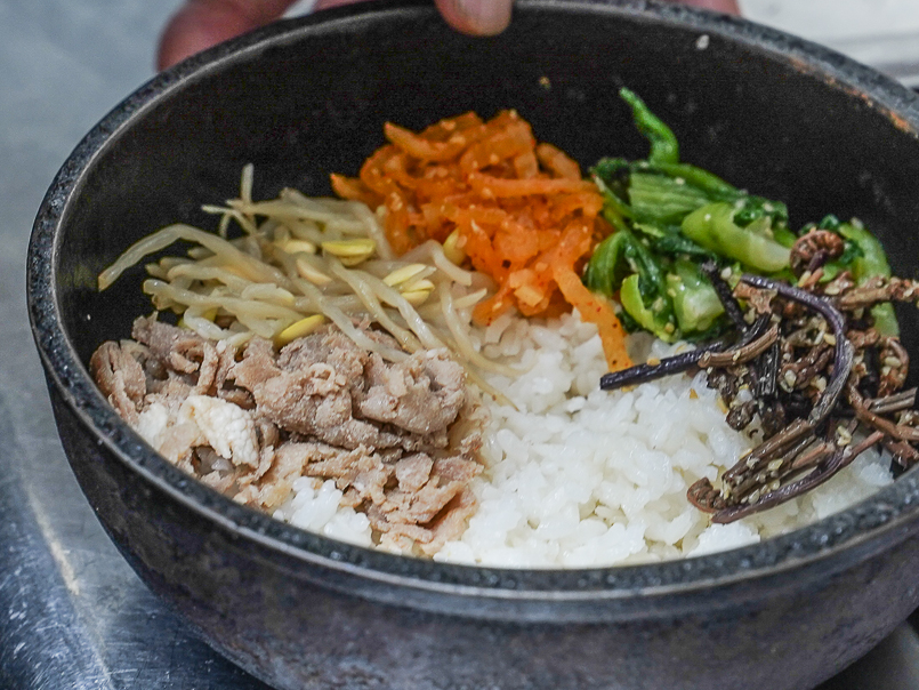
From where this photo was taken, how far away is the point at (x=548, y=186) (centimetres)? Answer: 30.9 centimetres
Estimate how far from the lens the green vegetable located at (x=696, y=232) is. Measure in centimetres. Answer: 30.7 centimetres
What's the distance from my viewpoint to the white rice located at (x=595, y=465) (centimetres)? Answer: 28.2 centimetres
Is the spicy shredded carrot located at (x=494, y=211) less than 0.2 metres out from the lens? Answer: No
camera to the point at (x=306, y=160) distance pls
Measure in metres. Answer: 0.319 metres
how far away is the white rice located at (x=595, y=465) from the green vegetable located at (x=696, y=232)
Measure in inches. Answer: 2.1 inches
